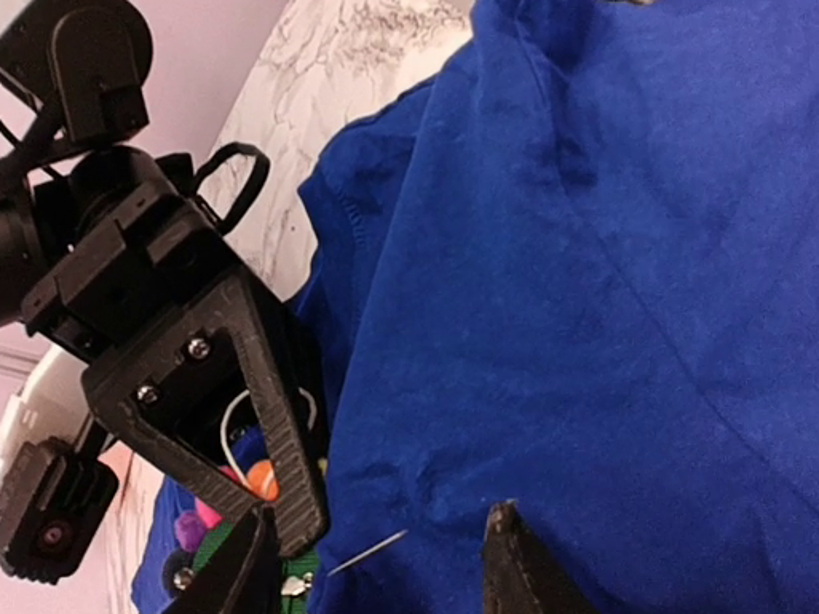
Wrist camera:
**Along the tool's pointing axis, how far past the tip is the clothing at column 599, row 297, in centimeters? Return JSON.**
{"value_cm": 4.3}

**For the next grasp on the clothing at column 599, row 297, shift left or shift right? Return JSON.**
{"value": "right"}

